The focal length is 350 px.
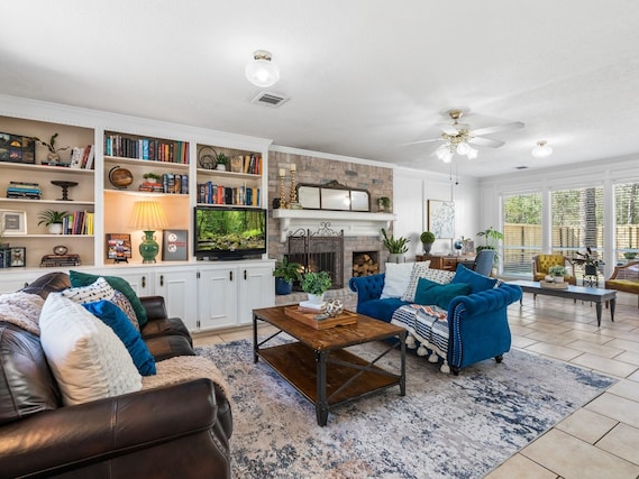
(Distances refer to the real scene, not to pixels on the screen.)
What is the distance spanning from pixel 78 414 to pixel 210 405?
402 millimetres

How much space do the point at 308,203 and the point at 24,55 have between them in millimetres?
3438

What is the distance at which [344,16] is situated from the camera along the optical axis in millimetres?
2016

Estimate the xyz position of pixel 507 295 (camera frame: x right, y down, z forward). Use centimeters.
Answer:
(159, 48, 288)

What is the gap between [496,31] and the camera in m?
2.14

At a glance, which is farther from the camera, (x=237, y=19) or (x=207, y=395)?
(x=237, y=19)

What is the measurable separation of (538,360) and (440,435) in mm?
1716

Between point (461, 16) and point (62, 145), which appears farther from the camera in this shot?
point (62, 145)

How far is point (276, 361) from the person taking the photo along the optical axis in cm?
277

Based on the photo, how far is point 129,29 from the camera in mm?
2187

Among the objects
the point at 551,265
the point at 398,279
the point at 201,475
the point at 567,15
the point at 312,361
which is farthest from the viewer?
the point at 551,265

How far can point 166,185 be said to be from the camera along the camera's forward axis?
410 centimetres

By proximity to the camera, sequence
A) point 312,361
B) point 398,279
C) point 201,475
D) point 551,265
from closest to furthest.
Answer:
1. point 201,475
2. point 312,361
3. point 398,279
4. point 551,265

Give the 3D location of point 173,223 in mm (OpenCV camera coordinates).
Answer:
(-1824, -197, 4406)

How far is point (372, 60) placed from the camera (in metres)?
2.51

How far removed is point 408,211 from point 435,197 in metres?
0.86

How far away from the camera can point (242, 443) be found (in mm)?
1957

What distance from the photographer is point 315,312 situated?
282cm

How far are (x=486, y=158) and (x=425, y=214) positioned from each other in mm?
1597

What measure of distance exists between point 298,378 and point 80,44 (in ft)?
8.84

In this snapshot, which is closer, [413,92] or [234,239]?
[413,92]

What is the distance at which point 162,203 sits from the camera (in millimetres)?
4376

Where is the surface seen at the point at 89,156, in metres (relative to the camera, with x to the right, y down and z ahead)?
(-2.38, -0.86, 3.67)
